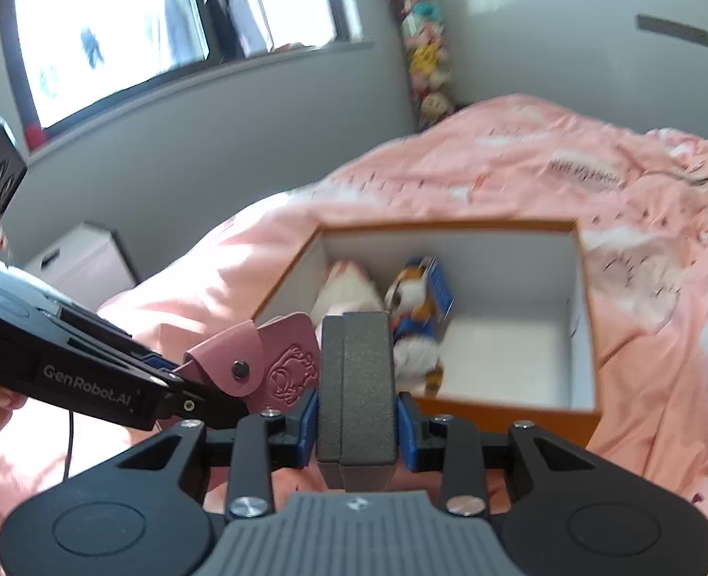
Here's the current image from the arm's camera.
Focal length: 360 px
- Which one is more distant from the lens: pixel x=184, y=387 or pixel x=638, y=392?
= pixel x=638, y=392
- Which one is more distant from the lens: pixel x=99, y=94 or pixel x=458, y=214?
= pixel x=99, y=94
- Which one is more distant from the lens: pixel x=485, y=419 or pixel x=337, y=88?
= pixel x=337, y=88
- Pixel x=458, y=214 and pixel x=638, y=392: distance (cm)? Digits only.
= 39.6
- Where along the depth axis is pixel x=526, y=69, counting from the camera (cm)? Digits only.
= 169.5
